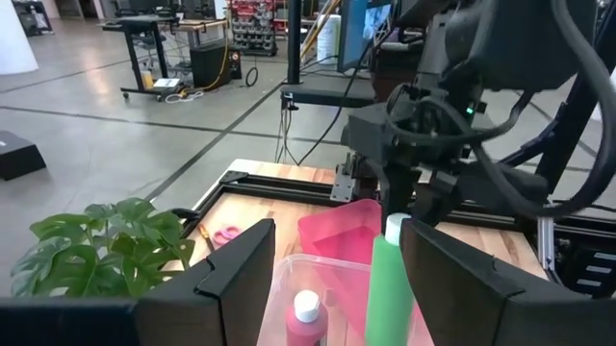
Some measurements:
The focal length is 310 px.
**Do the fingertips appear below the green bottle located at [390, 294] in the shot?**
no

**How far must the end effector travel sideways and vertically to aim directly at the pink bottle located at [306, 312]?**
2 centimetres left, 20 centimetres down

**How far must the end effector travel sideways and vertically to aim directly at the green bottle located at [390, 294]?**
7 centimetres right, 16 centimetres down

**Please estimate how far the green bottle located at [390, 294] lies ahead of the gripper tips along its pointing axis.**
15 centimetres

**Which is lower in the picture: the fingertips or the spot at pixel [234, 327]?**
the spot at pixel [234, 327]

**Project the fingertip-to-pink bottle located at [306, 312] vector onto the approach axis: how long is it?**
17 centimetres

